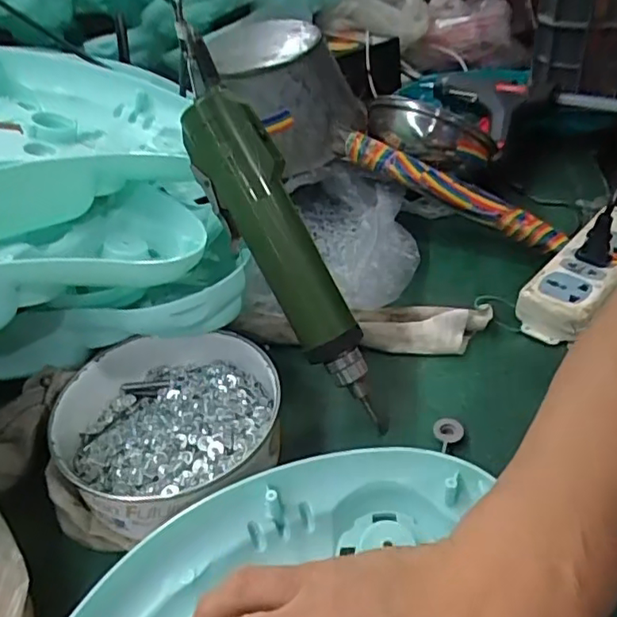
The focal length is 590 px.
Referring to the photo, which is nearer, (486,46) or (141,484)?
(141,484)

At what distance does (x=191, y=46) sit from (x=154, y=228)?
0.120 m

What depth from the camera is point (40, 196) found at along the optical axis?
354mm

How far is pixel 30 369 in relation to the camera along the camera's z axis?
415 millimetres

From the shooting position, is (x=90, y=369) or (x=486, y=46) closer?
(x=90, y=369)

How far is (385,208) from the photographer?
492mm

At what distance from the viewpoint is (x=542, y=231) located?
506 millimetres

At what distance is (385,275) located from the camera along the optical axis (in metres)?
0.485

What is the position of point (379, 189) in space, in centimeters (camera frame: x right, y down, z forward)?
(6.5, -10.9, 54.4)

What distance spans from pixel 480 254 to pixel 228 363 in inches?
9.99

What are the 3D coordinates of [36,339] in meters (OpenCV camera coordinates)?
(-0.184, 0.021, 0.401)

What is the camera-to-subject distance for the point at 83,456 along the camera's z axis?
0.376 meters

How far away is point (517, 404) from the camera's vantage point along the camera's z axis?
1.353 ft

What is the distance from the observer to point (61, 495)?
0.356 meters

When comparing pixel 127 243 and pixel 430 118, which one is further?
pixel 430 118

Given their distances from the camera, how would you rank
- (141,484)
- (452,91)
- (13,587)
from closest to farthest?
(13,587), (141,484), (452,91)

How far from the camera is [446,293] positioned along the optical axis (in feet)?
1.649

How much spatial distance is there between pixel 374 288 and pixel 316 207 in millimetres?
147

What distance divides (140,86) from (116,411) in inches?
9.53

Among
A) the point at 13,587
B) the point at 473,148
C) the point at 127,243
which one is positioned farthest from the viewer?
the point at 473,148

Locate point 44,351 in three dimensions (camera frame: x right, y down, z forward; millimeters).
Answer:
(-181, 30, 407)

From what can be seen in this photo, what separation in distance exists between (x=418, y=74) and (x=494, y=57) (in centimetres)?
9.9

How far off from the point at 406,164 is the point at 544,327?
0.178 meters
